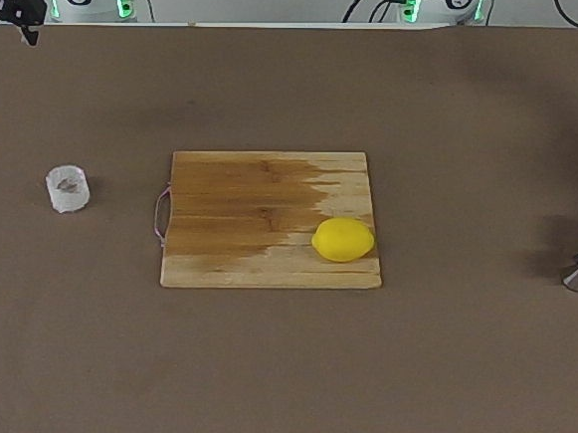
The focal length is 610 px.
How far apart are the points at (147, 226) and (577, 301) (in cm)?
66.1
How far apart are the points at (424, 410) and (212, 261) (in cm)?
35.7
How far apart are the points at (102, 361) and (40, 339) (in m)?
0.098
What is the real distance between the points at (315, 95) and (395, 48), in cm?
20.9
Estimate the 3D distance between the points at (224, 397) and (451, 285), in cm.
37.4
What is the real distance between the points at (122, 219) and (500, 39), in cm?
81.0
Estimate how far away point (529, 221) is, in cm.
98.3
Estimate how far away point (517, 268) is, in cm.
93.6
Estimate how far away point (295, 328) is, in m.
0.879
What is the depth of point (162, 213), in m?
0.978
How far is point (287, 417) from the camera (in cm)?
80.8
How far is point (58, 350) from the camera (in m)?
0.857
